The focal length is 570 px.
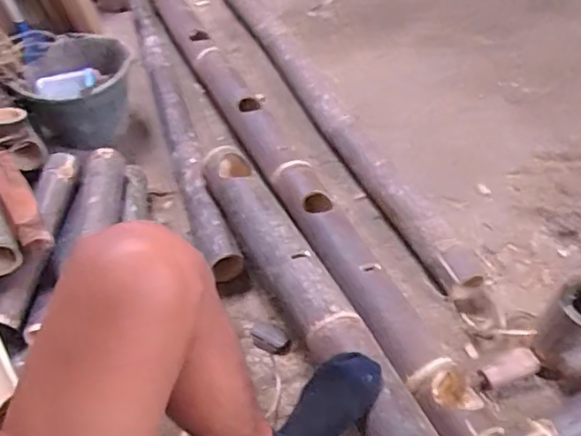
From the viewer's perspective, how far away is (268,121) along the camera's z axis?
1195 millimetres

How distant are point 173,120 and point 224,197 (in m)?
0.34

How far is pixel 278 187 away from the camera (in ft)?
3.70

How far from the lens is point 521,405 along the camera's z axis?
84.0 centimetres

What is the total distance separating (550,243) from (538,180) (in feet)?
0.56

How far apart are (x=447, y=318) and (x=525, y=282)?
0.18 metres

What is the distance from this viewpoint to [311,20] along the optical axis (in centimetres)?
167.4

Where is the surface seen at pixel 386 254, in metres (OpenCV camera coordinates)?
(0.175, 0.069, 1.057)

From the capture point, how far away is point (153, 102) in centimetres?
142.7

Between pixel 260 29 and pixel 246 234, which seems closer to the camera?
pixel 246 234

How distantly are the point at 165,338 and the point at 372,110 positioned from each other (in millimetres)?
1080

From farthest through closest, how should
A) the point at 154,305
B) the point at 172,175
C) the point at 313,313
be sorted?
1. the point at 172,175
2. the point at 313,313
3. the point at 154,305

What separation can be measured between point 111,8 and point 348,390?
1580mm

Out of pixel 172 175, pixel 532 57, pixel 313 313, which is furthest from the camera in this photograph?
pixel 532 57

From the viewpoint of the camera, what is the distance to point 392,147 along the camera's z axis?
1302 millimetres

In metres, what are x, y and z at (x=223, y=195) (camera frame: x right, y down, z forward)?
(-0.121, -0.038, 1.018)

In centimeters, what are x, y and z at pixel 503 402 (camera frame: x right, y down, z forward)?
(31.7, 27.7, 84.0)

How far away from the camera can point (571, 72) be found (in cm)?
146.1

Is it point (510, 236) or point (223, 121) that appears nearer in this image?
point (510, 236)

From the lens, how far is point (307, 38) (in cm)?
167.8

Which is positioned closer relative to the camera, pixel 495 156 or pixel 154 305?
pixel 154 305

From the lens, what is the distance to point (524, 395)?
0.84 m

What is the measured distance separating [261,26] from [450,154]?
2.012 ft
